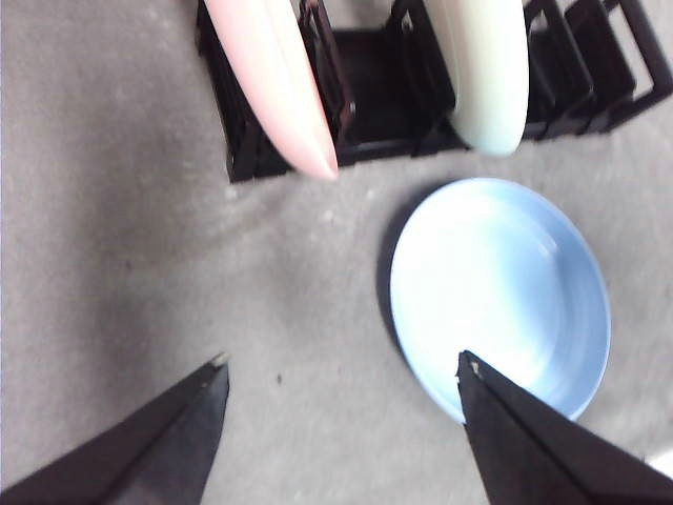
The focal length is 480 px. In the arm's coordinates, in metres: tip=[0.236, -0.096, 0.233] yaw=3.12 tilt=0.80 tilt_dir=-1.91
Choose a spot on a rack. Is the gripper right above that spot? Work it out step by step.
Rack: pixel (368, 74)
Spot straight below the gripper: (246, 419)
Offset right in the picture ≈ 0.079 m
Offset up in the picture ≈ 0.280 m
Picture right, in the arm's axes = (cos(yaw), sin(yaw)) = (cos(3.12), sin(3.12)) = (-1.000, 0.022)
Picture up, in the arm's axes = (-sin(yaw), cos(yaw)) = (-0.022, -1.000)
Move = offset right × picture right + offset up × picture up = 0.079 × (-1.000, 0.022) + 0.280 × (-0.022, -1.000) = (-0.085, -0.278) m
New position = tip + move = (0.236, -0.096) + (-0.085, -0.278) = (0.151, -0.374) m
Length of the move = √((-0.085)² + (-0.278)²) = 0.291 m
Lined up (within 0.02 m)? 0.291 ≥ 0.02, so no
